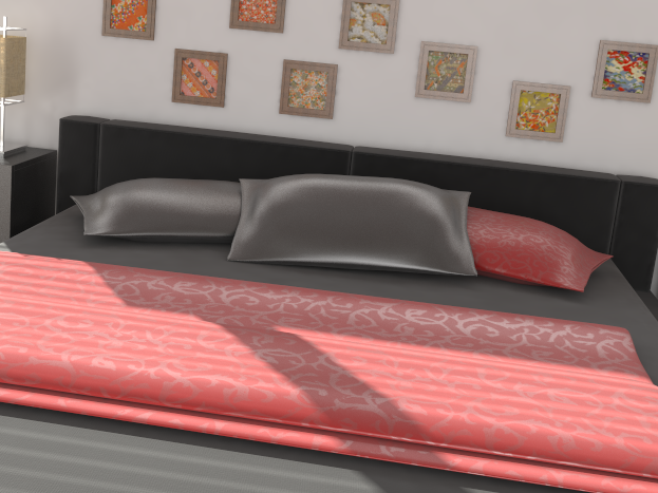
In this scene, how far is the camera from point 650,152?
3354mm

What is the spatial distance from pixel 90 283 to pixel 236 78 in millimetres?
1406

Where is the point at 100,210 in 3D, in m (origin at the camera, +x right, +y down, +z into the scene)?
(-0.69, -0.11, 2.81)

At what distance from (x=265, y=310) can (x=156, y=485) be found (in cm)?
80

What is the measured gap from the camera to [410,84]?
11.1ft

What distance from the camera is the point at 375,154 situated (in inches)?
129

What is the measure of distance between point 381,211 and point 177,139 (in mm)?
956

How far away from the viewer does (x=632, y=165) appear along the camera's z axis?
3.37m

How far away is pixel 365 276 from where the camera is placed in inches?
105

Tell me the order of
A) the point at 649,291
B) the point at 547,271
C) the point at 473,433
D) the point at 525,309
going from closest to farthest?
the point at 473,433, the point at 525,309, the point at 547,271, the point at 649,291

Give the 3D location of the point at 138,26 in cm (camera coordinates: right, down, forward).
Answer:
(-71, -82, 344)

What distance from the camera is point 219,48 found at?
3428 mm

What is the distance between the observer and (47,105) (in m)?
3.55

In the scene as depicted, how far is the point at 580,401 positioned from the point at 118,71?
232cm

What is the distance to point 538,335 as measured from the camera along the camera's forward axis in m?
2.21

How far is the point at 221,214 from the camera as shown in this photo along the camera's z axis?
2.84m

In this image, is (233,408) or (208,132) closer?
(233,408)

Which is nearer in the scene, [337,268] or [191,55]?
[337,268]

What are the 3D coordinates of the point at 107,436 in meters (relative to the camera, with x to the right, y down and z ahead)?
(-0.37, 0.32, 1.56)

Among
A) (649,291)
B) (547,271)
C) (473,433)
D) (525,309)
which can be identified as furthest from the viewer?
(649,291)

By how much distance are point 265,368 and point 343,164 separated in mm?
1602

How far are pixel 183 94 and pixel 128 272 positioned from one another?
4.27ft
